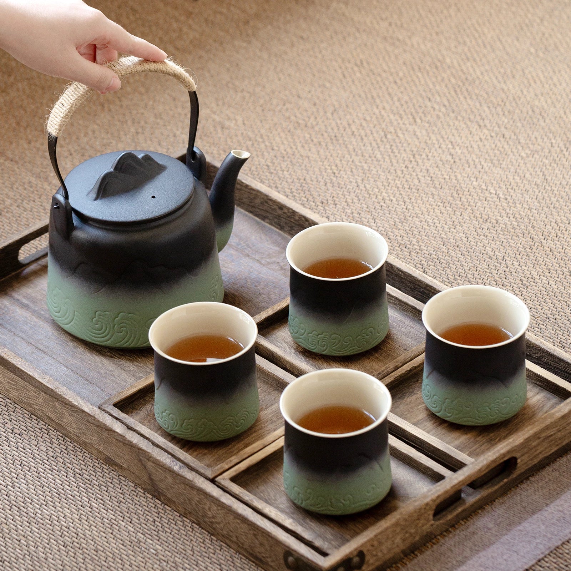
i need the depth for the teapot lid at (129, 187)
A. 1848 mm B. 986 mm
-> B
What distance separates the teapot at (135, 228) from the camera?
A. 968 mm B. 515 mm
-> A
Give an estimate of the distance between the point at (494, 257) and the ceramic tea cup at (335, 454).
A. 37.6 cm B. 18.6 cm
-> A
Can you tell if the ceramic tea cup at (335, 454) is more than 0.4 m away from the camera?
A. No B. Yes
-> B
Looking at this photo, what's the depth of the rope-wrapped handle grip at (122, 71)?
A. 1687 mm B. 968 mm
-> B
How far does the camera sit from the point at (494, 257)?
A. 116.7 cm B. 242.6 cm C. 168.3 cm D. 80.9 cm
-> A
